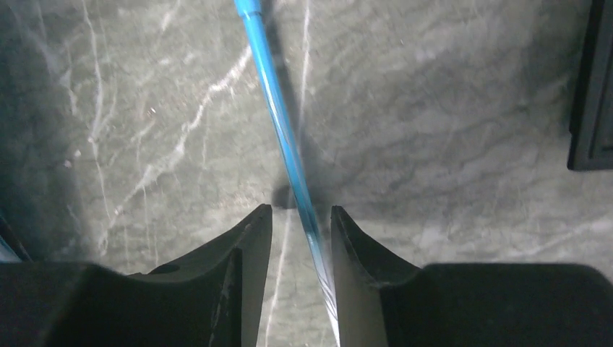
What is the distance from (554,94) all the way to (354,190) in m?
0.09

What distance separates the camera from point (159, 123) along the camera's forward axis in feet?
0.49

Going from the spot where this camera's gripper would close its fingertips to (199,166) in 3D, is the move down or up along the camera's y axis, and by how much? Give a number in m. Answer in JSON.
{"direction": "up", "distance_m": 0.021}

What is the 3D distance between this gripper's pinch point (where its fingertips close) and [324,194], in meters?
0.01

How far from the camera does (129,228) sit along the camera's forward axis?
181 mm

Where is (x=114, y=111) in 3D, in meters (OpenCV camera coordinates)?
(-0.097, -0.030, 0.152)

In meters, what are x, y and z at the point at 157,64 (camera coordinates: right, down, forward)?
(-0.069, -0.048, 0.139)

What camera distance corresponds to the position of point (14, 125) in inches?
6.52

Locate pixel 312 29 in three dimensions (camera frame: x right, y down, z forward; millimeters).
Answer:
(0, -56, 123)

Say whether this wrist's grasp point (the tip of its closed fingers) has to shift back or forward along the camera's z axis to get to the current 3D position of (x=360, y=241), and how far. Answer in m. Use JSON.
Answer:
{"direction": "back", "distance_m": 0.052}

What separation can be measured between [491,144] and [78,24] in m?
0.19

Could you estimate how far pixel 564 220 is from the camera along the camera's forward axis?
0.14 metres

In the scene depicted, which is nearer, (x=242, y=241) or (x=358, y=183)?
(x=242, y=241)

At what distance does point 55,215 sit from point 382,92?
201 mm

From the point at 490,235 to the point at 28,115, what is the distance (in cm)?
23.9

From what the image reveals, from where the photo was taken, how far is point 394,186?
0.470ft

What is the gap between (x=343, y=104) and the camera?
133 mm

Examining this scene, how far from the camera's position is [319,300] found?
0.586ft

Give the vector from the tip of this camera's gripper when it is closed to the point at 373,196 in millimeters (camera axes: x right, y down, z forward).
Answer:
(34, -7, -2)

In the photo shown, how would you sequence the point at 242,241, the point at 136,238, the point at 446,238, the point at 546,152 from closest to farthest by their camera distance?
the point at 242,241 → the point at 546,152 → the point at 446,238 → the point at 136,238

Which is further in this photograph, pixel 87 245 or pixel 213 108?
pixel 87 245

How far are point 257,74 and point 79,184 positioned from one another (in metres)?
0.12

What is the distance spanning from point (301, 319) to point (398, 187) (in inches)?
4.06

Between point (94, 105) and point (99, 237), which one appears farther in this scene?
point (99, 237)

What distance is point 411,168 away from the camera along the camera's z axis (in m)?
0.14

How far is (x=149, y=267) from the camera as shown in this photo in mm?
191

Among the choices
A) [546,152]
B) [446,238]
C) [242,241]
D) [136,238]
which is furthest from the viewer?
[136,238]
